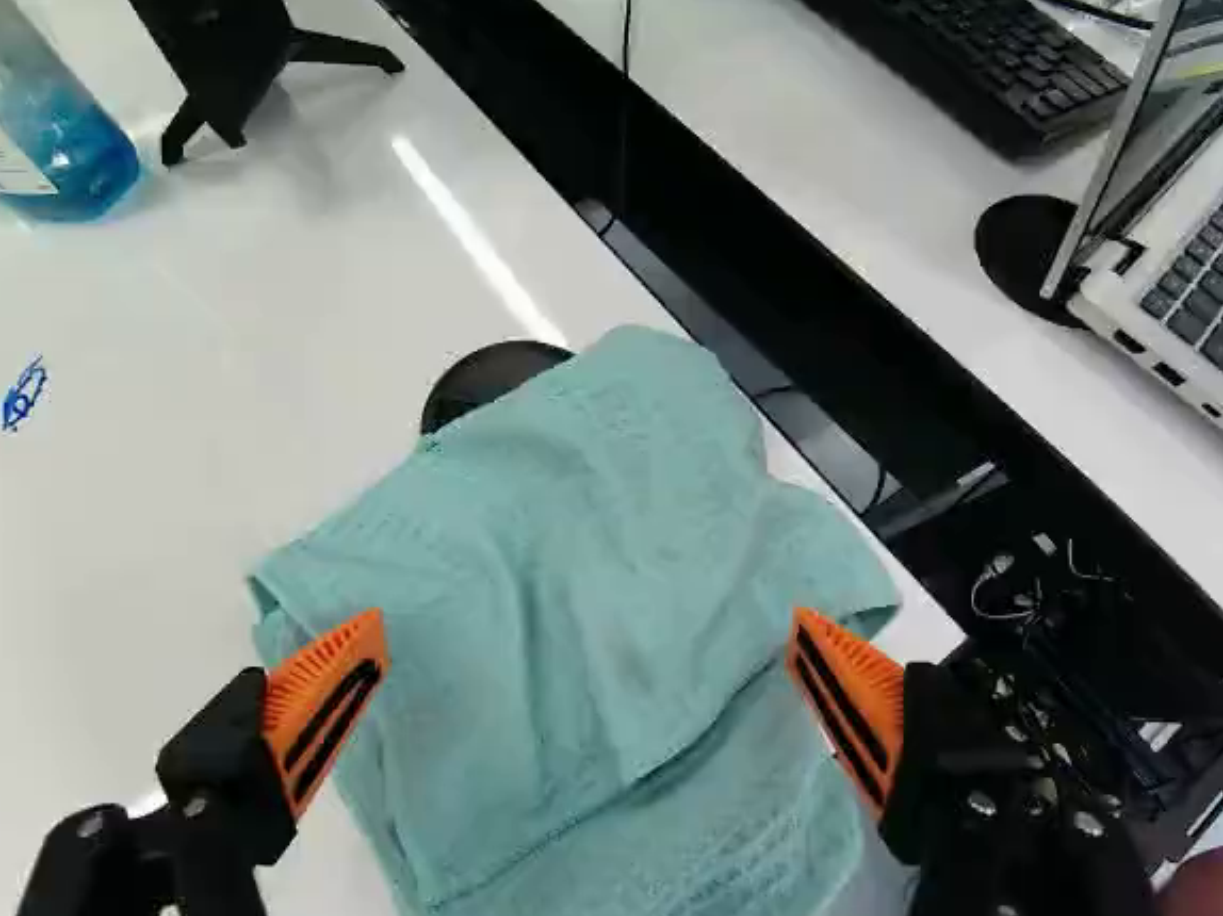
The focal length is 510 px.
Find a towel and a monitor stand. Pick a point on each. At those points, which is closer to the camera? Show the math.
Towel: at (593, 787), depth ≈ 16.4 cm
Monitor stand: at (1019, 233), depth ≈ 26.5 cm
Comparison: 16.4 < 26.5
Closer: towel
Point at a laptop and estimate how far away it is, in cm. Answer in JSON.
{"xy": [1147, 269], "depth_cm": 23.5}
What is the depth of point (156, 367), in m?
0.246
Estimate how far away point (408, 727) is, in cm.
17.4
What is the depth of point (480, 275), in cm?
26.4
